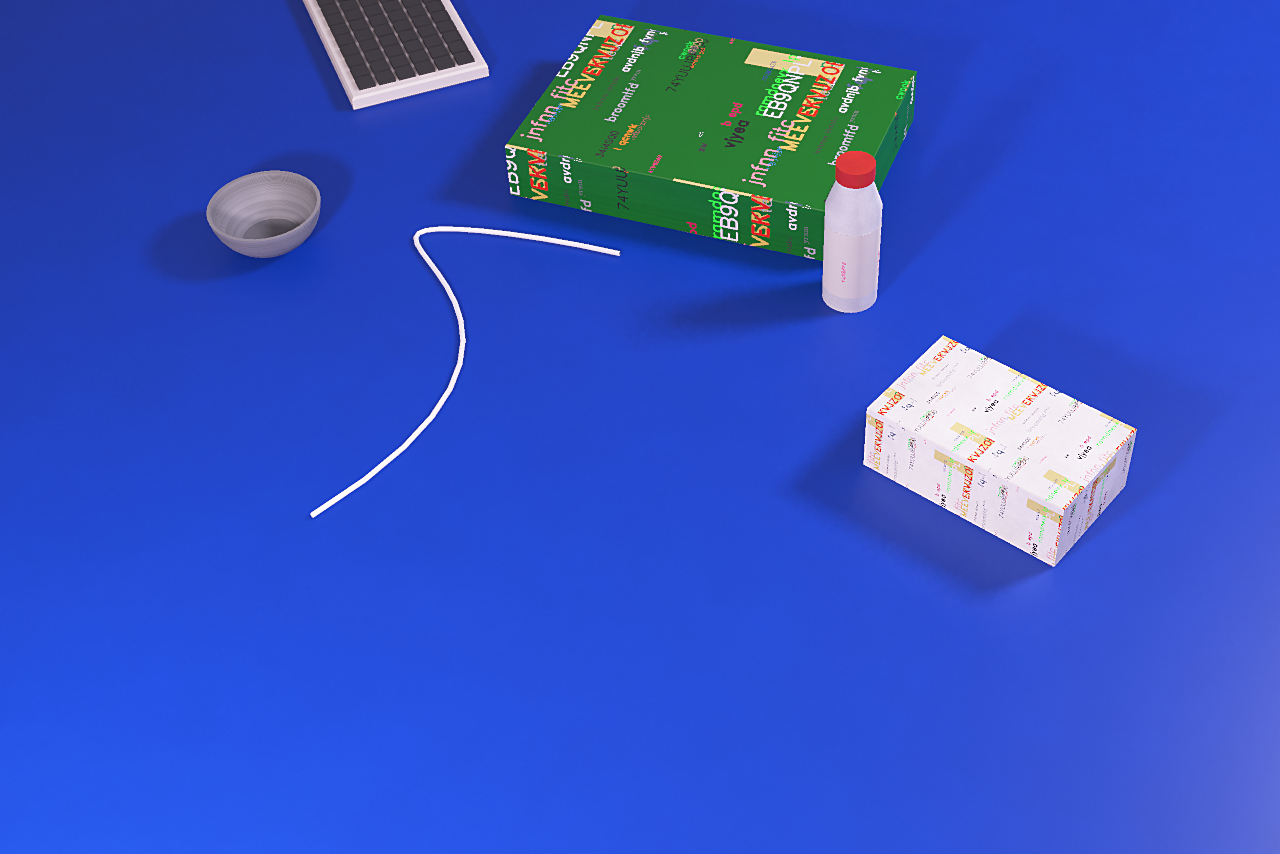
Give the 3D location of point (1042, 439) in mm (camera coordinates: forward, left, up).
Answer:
(1256, -277, -9)

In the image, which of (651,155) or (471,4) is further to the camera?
(471,4)

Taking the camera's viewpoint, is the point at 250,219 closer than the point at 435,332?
No

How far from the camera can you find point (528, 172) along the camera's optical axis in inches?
60.85

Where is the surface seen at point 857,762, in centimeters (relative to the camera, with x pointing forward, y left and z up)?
(114.7, -13.7, -21.1)

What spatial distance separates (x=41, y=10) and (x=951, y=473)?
1079mm

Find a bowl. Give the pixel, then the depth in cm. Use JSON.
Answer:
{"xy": [265, 213], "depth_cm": 155.7}

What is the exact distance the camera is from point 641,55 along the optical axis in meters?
1.620

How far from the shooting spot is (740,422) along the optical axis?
1364 millimetres

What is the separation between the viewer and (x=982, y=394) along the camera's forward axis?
4.232ft

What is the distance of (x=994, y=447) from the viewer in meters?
1.253

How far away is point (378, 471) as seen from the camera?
4.407 feet

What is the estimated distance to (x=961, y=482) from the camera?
4.148 feet

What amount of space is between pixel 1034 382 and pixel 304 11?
87.4 cm

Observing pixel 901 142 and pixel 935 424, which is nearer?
pixel 935 424

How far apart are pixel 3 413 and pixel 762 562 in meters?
0.603

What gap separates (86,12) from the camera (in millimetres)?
1811

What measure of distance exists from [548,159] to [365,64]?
0.269m
